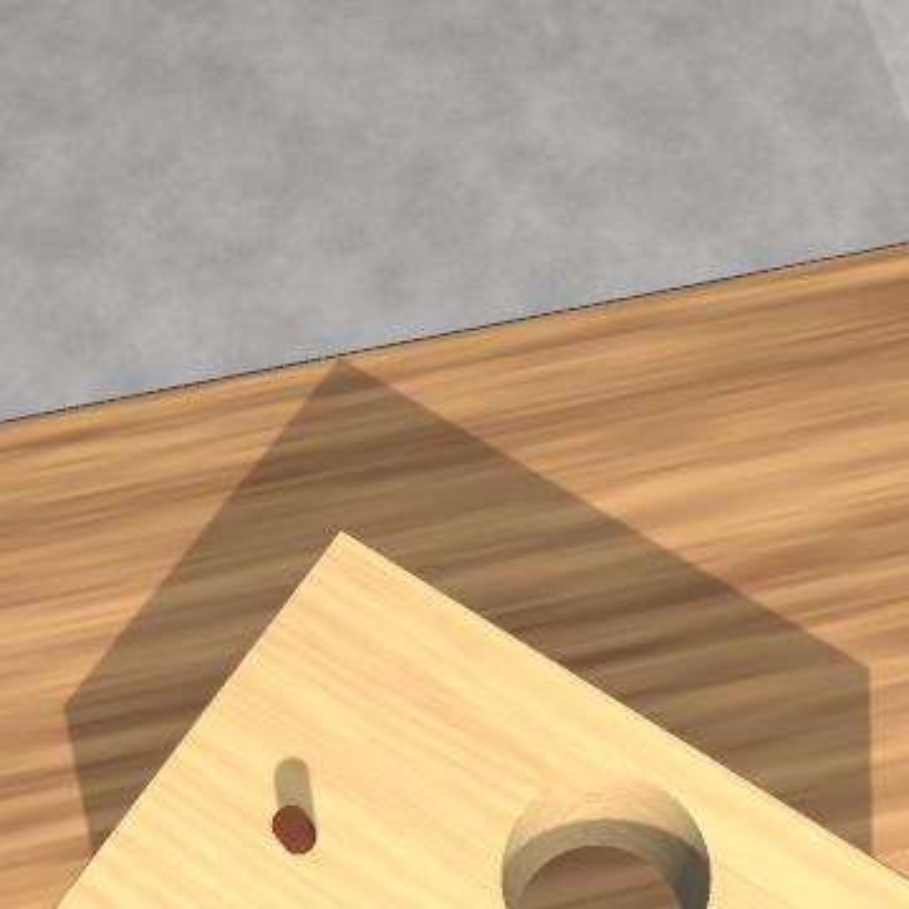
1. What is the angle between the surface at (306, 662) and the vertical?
about 90 degrees
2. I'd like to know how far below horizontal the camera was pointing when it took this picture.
about 65 degrees
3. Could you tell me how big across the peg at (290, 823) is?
about 7 mm
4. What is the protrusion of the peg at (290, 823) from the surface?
about 11 mm
